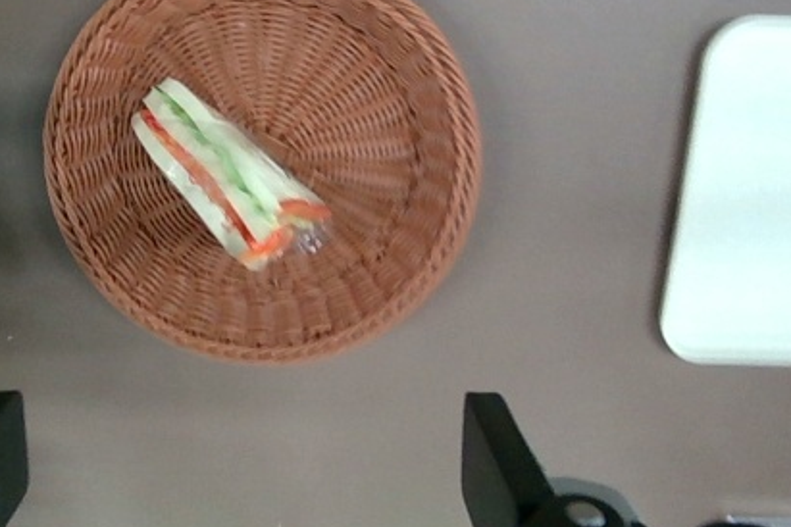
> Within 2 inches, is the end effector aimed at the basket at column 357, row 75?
No.
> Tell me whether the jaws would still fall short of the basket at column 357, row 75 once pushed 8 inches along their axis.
Yes.
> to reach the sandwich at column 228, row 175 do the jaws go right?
No.
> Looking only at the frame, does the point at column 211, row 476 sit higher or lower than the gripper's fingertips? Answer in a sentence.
The point at column 211, row 476 is lower in the frame.
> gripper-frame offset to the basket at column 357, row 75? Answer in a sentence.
Move the gripper 2.0 inches right, 2.1 inches up and 14.6 inches forward.
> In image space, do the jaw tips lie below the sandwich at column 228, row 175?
Yes.
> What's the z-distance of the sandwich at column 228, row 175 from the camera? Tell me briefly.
That's 18.0 inches.
